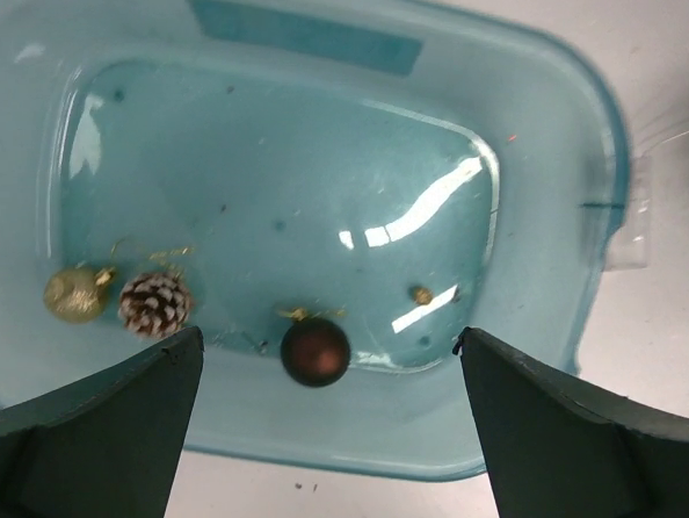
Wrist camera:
Q: Poking the glossy brown bauble at 316,349 so it drifts away from the pine cone: right or left side, as the camera sees it?
A: Left.
Q: Moving a pointer rightward across the image, is the gold bauble at 75,293 reached after the glossy brown bauble at 316,349?
A: No.
